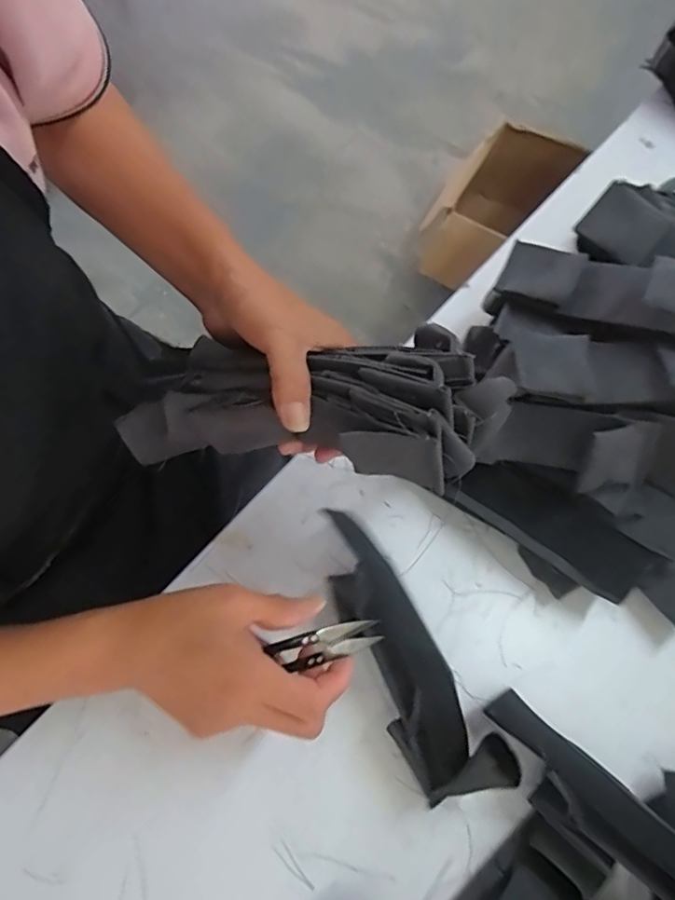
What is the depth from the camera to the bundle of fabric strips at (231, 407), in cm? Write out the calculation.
Opposite edges: (167, 378), (509, 412)
Actual size across the line of sight: about 19.3 cm
Size in the image = sqrt((509 - 167)^2 + (412 - 378)^2) = 344 px
Focal length: about 560 px
Depth = focal length * actual size / size in the image = 560 * 19.3 / 344 = 31.4 cm
